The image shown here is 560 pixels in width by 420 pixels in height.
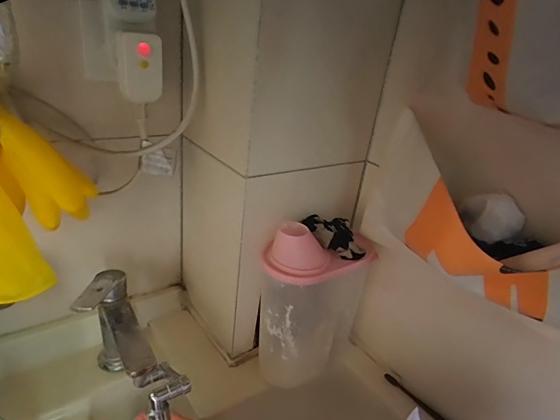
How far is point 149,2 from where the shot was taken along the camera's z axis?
41.0 centimetres

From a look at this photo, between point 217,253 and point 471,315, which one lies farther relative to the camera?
point 217,253

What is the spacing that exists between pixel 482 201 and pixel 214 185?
357 mm

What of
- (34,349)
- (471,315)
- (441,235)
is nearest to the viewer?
(441,235)

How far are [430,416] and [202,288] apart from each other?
0.396 metres

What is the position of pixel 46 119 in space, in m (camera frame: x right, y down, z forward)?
(-0.278, -0.107, 0.436)

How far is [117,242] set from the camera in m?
0.572

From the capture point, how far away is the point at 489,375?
1.664ft

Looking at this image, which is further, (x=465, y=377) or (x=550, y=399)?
(x=465, y=377)

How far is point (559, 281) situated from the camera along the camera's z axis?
0.332m

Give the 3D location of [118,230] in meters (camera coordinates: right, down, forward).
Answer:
(-0.249, 0.032, 0.563)

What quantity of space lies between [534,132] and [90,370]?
64.3 cm

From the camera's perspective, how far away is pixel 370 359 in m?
0.608

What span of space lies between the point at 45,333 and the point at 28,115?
1.121ft

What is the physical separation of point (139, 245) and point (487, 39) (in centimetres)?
53.8

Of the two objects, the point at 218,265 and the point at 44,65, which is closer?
the point at 44,65

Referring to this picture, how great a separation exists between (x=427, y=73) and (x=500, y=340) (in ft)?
1.163

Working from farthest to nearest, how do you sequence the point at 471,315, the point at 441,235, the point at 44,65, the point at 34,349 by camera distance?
1. the point at 34,349
2. the point at 471,315
3. the point at 44,65
4. the point at 441,235

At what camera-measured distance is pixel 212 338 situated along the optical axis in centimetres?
61.5

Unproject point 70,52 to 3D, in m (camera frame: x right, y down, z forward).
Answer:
(-0.253, -0.191, 0.442)

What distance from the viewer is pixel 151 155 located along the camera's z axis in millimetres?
461

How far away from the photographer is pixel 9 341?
54.4 centimetres

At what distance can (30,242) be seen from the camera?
333 mm
